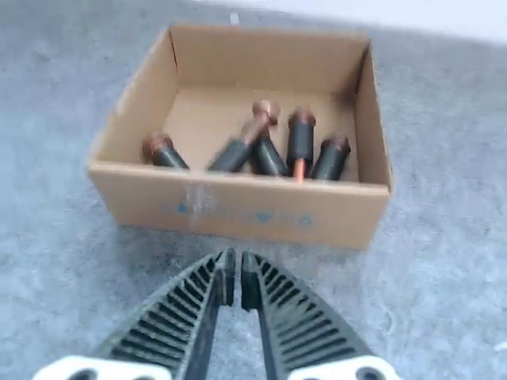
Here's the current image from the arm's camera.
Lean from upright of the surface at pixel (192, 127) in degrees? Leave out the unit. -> 90
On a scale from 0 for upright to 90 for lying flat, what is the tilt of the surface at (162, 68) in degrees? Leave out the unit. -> 3
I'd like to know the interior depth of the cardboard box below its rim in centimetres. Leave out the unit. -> 5.0
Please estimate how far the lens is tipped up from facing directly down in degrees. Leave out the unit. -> 40
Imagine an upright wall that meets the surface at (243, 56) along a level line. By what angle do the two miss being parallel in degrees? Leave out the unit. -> 1
